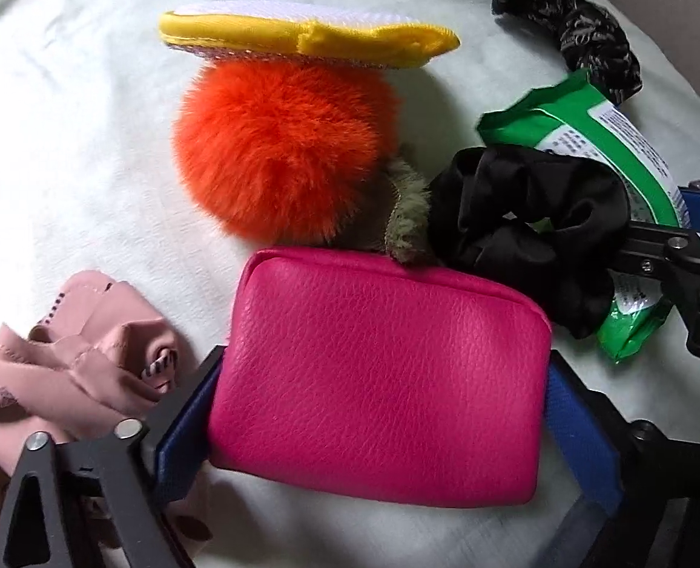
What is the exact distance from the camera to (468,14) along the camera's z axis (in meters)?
0.155

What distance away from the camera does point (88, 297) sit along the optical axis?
99 mm

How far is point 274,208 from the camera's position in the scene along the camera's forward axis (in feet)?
0.297

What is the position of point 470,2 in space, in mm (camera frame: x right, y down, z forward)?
(65, -160, 159)

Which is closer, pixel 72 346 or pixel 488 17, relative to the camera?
pixel 72 346

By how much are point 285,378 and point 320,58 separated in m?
0.078

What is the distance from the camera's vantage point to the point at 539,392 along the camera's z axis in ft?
0.286

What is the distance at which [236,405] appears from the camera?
8.4 cm

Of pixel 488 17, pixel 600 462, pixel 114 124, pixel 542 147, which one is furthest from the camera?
pixel 488 17

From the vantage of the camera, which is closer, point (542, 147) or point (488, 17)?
point (542, 147)

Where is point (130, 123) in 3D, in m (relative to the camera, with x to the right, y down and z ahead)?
(-0.099, -0.067, 0.133)

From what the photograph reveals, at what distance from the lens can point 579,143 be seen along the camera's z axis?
0.099m

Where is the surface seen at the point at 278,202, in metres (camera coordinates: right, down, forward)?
(-0.018, -0.020, 0.089)

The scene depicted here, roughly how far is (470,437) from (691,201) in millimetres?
125

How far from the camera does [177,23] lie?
78 mm

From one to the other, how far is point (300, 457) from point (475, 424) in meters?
0.043

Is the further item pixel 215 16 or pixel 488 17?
pixel 488 17

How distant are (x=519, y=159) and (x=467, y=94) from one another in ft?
0.222

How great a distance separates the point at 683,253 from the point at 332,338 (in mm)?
100

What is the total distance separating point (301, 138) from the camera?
82 millimetres

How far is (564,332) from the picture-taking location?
4.70 inches

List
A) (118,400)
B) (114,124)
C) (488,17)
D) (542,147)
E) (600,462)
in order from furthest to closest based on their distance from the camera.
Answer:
1. (488,17)
2. (114,124)
3. (542,147)
4. (118,400)
5. (600,462)

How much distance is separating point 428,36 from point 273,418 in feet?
0.342
